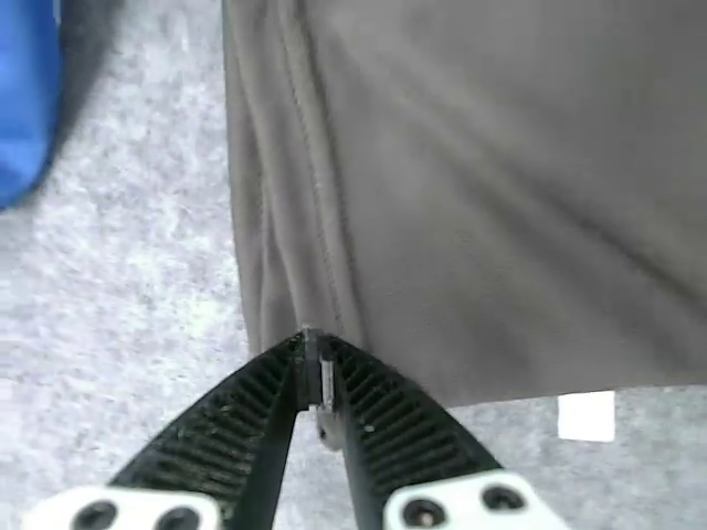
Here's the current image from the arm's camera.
### Determine the distance from the spot at pixel column 299, row 288 to the spot at pixel column 499, row 138. I need it in cm. No need to be exact. Write numbers in words.
Seven centimetres

### Find the distance between the spot at pixel column 264, row 200 and the camera. I need it in cm. No need to be exact. Write numbers in words.
Fourteen centimetres

### How much is the distance from the spot at pixel column 43, row 494 to the spot at pixel column 504, row 118? I need it in cm. No need to be exact. Write numbers in words.
Nineteen centimetres

### Which one is deeper in the image, the spot at pixel column 223, row 469 or the spot at pixel column 504, row 118?
The spot at pixel column 504, row 118

### How far from the camera would you say the spot at pixel column 221, row 308 is? I need it in cm. No need to be exact. Write numbers in words.
Fifteen centimetres

### I'm checking: the spot at pixel column 43, row 494 further than 31 centimetres from the camera?
Nope

### What's the distance from my viewpoint to the spot at pixel column 499, row 138? I need it in cm. No need to be exact. Write numbers in words.
Thirteen centimetres

